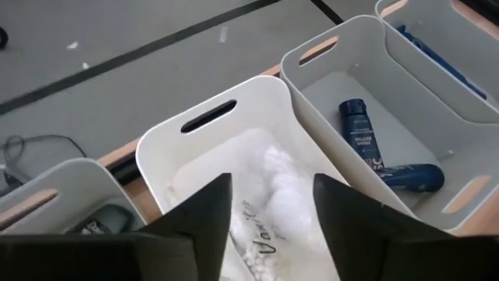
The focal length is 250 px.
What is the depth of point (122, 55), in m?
1.339
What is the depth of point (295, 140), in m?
0.246
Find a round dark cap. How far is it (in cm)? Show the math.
Position in the image: (352, 108)
Opposite edges: (339, 109), (365, 105)
Apparent size = sqrt((365 - 339)^2 + (109 - 105)^2) = 26 px
True size ≈ 2.8 cm
Depth = focal length * true size / apparent size = 250 * 2.8 / 26 = 26.9 cm
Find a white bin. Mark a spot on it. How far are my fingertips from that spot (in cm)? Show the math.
Where the fingertips would meet: at (274, 187), depth ≈ 11.0 cm
White bin: at (423, 133), depth ≈ 28.5 cm
Ahead = object depth - fingertip depth = 28.5 - 11.0 = 17.5 cm
Right of the fingertips ≈ 18.6 cm
Down from the fingertips ≈ -3.0 cm
Total distance = sqrt(ahead^2 + right^2 + down^2) = sqrt(17.5^2 + 18.6^2 + (-3.0)^2) = 25.7 cm
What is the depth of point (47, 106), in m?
1.182
